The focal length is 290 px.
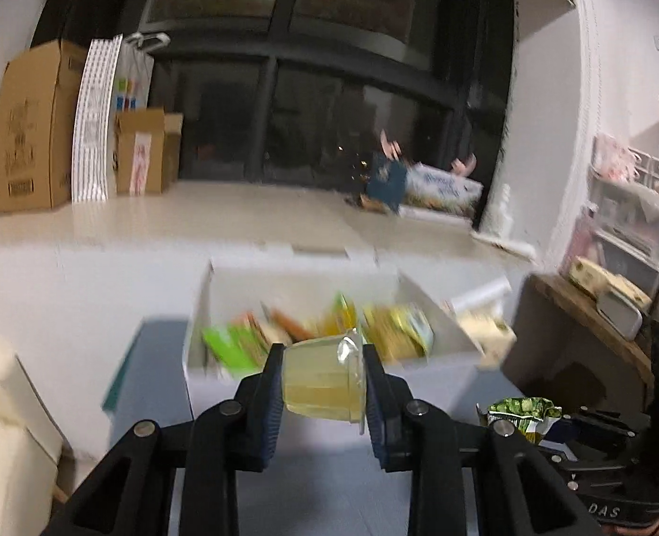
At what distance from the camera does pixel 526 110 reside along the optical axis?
2.155 ft

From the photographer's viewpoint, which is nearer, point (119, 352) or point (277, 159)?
point (119, 352)

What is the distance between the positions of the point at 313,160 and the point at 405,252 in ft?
1.862

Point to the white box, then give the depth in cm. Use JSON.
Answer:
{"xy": [216, 377], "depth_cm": 18.7}

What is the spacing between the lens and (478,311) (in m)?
0.414

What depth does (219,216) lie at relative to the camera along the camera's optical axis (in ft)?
1.696

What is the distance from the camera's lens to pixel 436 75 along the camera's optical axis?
89.3 cm

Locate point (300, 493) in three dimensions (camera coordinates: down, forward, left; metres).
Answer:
(0.210, 0.212, 0.026)

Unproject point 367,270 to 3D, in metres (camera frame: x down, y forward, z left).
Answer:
(0.004, 0.427, -0.056)

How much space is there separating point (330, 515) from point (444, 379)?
0.172m

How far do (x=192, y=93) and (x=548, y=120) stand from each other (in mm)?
1078

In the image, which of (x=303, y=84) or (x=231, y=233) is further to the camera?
(x=303, y=84)

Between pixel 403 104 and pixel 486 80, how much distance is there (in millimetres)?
382

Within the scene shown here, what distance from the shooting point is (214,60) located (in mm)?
687

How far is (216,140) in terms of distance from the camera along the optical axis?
0.809 metres

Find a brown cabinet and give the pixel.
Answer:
[580,327]

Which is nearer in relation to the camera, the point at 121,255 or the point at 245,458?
the point at 245,458

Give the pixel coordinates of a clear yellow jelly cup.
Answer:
(322,386)

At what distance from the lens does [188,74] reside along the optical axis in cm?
68.4

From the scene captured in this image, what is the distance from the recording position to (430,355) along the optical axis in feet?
1.143
